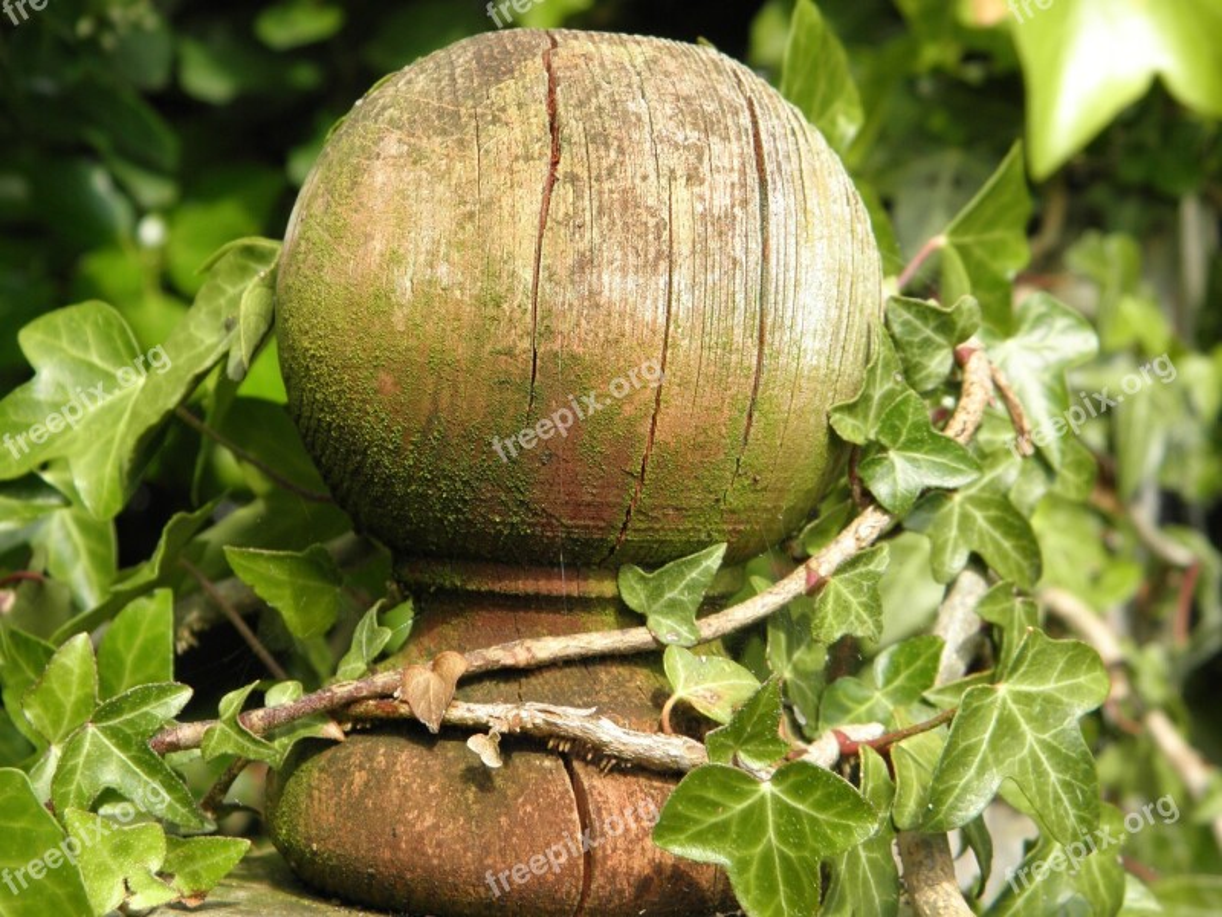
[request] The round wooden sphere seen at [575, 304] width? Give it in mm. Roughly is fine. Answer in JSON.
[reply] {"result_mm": 98}
